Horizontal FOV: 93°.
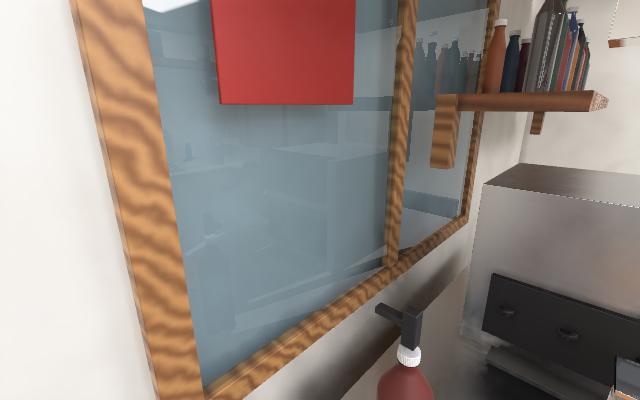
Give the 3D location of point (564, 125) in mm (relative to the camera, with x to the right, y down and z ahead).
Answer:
(1967, -599, 2426)

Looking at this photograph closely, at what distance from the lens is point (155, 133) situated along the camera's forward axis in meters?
0.42

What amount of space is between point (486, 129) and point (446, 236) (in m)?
0.84

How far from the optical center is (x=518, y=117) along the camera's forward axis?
235.9cm

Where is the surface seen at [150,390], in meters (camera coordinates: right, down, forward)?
(-0.328, 0.368, 0.583)

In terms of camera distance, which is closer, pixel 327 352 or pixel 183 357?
pixel 183 357

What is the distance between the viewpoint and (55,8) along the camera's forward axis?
38.6cm

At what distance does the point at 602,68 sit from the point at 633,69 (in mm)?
166

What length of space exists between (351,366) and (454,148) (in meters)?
0.89

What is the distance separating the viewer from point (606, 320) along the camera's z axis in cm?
66.4

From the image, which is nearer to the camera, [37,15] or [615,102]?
[37,15]

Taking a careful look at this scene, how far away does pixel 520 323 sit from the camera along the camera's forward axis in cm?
78.8

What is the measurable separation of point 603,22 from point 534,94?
7.335ft

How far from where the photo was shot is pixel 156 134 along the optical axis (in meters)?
0.42

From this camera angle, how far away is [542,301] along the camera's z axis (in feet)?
2.44

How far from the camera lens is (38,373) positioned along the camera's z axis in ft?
1.47

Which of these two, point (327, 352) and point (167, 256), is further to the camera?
point (327, 352)

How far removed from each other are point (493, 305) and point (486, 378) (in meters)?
0.18

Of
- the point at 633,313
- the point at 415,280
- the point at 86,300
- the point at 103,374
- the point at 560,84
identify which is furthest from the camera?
the point at 415,280

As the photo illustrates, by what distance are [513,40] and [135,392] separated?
4.846 ft

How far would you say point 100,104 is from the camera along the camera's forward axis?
36.7 centimetres

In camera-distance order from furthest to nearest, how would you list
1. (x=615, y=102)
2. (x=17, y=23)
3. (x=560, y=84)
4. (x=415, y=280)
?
(x=615, y=102), (x=415, y=280), (x=560, y=84), (x=17, y=23)

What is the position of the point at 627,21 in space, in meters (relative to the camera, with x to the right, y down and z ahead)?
(0.692, -0.402, 0.679)
